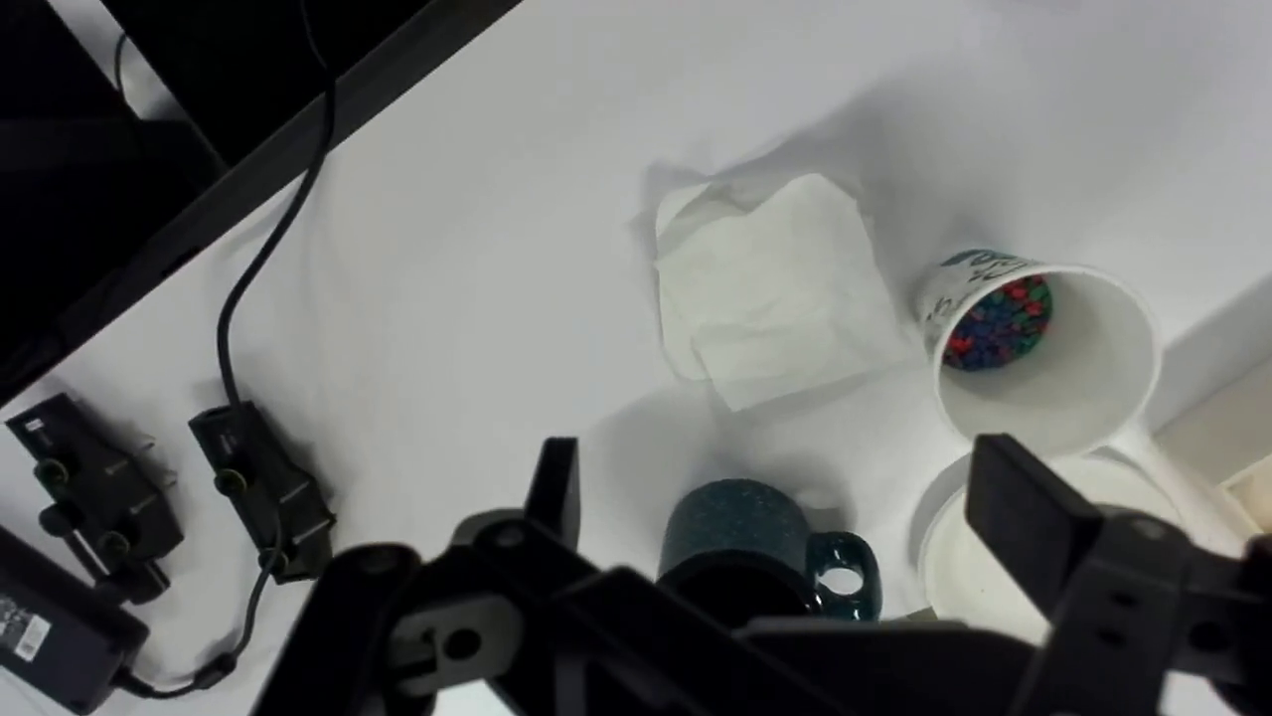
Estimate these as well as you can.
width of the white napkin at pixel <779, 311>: 12.4 cm
